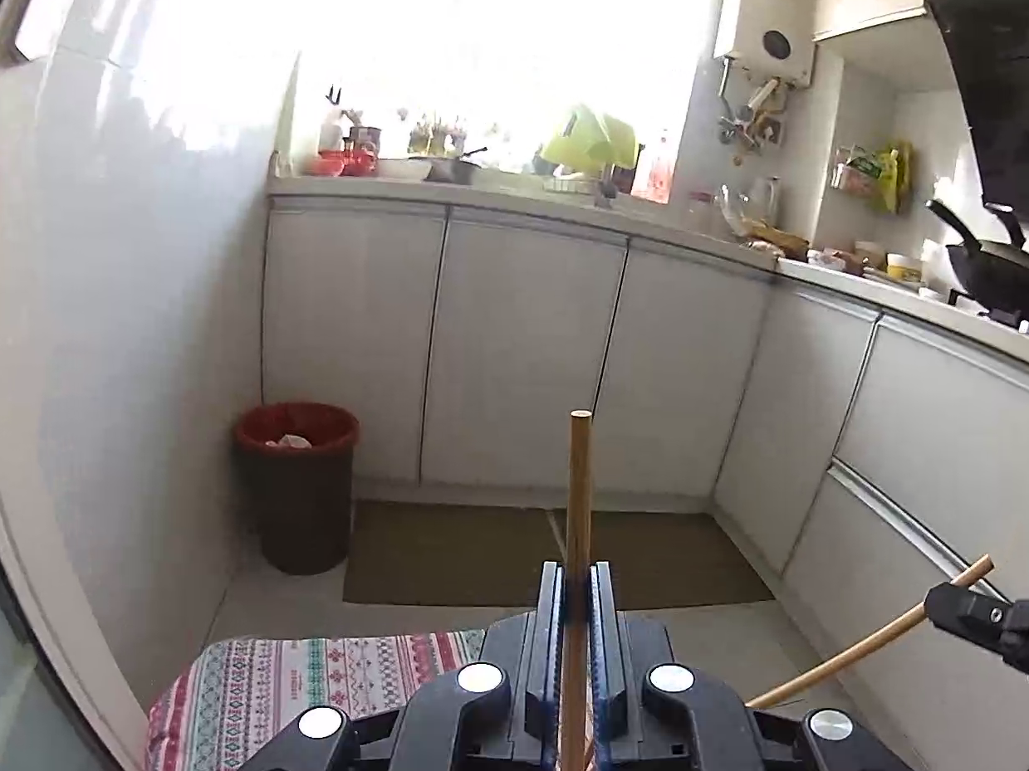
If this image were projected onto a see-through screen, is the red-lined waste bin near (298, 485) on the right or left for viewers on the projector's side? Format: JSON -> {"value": "left"}
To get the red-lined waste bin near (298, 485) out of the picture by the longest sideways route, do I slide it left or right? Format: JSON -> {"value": "right"}
